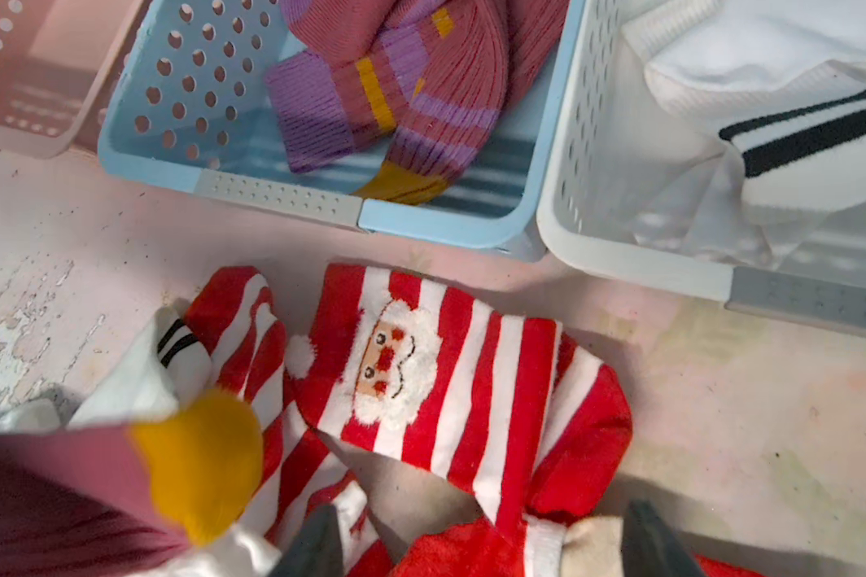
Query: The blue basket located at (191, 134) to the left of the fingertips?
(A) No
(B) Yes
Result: B
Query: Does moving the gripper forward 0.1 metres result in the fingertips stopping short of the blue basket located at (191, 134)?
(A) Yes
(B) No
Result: A
